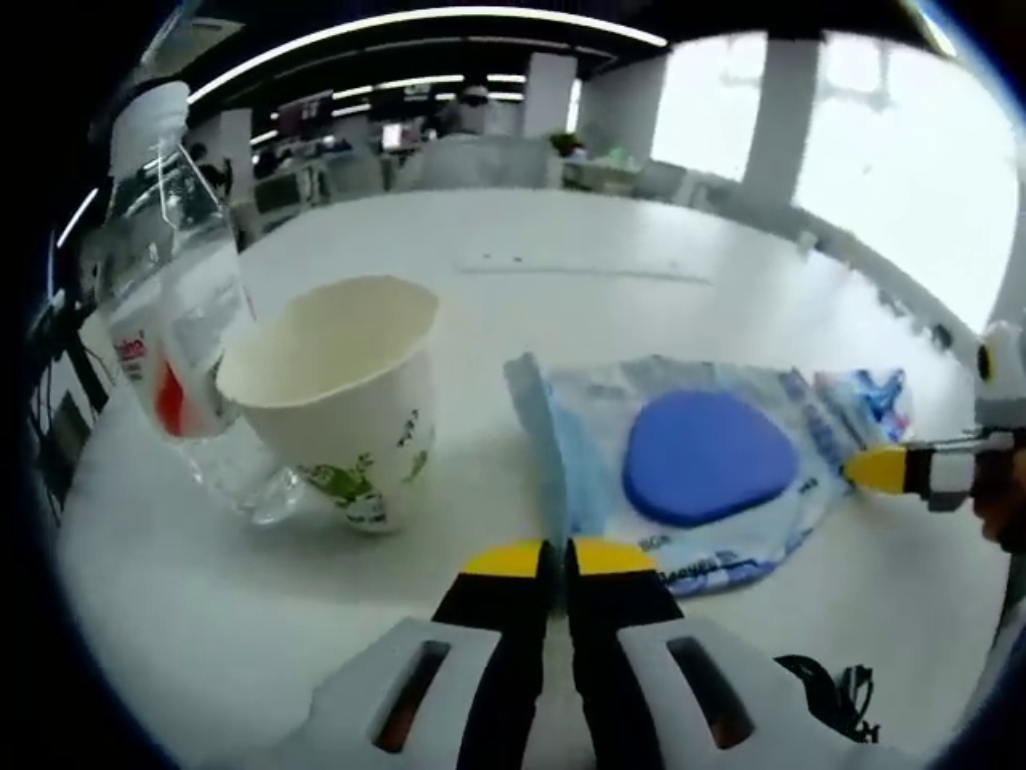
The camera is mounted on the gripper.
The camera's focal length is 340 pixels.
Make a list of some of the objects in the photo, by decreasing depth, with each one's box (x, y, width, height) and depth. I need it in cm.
- blue plastic object: [624, 391, 174, 137], 15.0 cm
- white paper cup: [216, 276, 223, 257], 7.1 cm

